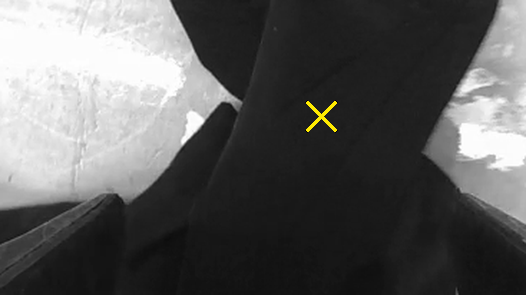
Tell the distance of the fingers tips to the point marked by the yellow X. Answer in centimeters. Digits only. 6.1
